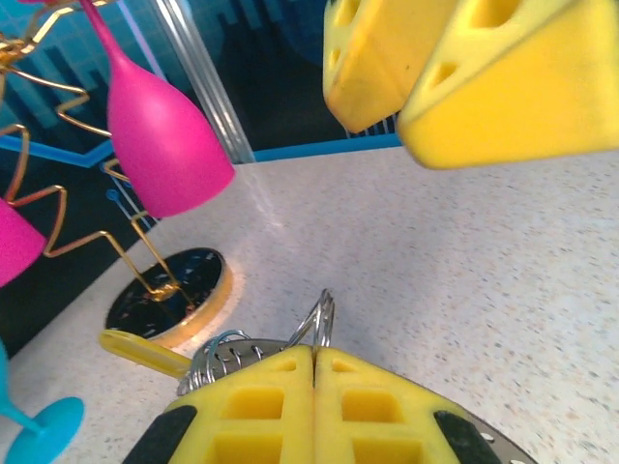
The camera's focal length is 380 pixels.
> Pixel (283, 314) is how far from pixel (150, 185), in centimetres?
17.6 centimetres
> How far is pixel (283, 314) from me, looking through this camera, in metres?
0.376 metres
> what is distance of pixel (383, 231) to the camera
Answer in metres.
0.428 metres
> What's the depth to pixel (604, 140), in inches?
2.5 inches
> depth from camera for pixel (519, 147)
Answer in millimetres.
68 millimetres
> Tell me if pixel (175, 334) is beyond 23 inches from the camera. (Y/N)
N
